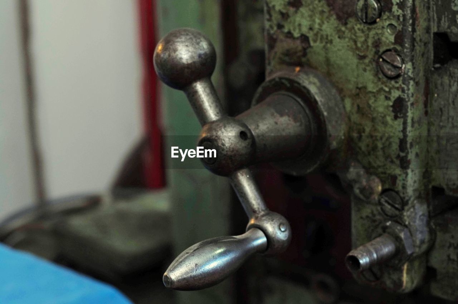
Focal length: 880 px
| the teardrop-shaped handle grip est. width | 0.020 metres |
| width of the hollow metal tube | 0.011 metres |
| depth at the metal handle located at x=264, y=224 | 0.437 metres |
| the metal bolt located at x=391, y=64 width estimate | 0.014 metres |
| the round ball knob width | 0.032 metres |
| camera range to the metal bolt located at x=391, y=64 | 0.446 metres |
